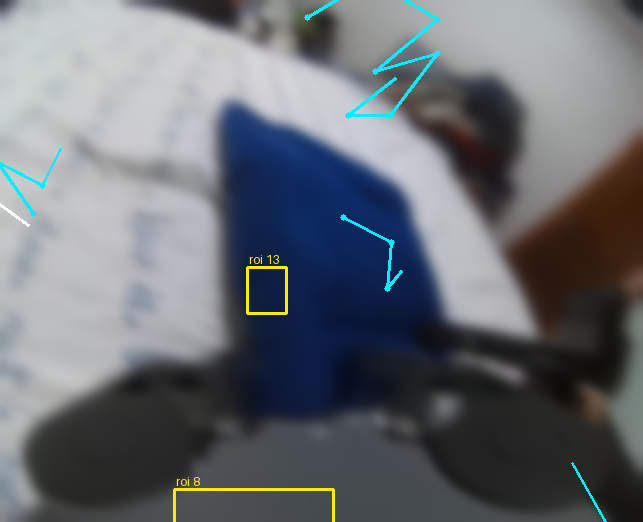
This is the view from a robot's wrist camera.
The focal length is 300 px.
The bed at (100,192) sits 141 millimetres from the camera.
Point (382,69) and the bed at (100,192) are 2651 millimetres apart.
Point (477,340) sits 182 millimetres from the camera.
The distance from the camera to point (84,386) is 90 millimetres.
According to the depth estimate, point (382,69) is 2090 millimetres from the camera.
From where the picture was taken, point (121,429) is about 50 millimetres away.
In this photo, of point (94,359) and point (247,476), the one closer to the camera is point (247,476).
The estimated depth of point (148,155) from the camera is 171 millimetres.
